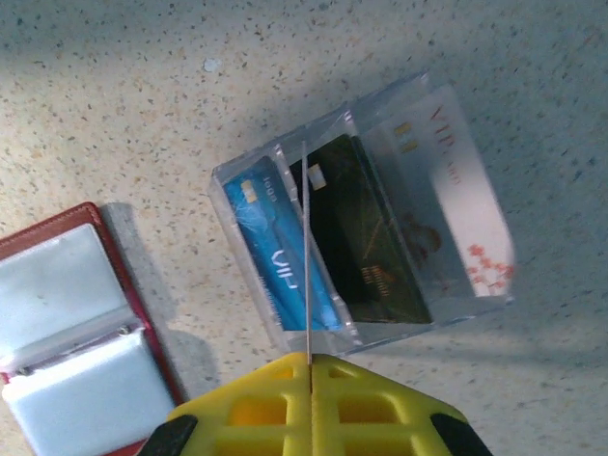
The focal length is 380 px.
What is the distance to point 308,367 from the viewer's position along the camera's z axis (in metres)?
0.081

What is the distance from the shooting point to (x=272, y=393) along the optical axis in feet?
0.230

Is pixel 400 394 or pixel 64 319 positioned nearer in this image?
pixel 400 394

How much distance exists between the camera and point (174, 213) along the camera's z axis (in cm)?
22.5

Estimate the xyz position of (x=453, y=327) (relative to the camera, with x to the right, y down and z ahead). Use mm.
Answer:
(87, 58, 218)

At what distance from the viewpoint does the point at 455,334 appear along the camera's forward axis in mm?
218

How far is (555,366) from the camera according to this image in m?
0.215

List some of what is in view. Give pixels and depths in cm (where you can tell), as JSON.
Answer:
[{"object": "blue card", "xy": [286, 258], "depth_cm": 18.7}, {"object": "clear tray", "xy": [382, 94]}, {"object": "black card", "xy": [373, 278], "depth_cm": 17.2}, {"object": "credit cards", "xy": [368, 239], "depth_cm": 16.7}, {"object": "pale card", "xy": [450, 210], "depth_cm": 15.6}]

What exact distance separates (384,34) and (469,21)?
0.046 meters

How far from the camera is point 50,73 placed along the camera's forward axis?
224 millimetres

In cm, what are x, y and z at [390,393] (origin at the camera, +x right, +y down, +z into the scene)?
(1.6, 3.1, 6.9)

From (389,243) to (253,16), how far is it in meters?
0.151

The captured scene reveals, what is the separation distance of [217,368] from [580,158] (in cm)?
24.2

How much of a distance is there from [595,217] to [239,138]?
20.5 cm

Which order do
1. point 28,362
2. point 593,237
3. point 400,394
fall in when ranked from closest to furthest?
1. point 400,394
2. point 593,237
3. point 28,362

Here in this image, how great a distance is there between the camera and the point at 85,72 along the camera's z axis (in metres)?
0.222

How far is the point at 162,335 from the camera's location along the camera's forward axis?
0.231 meters
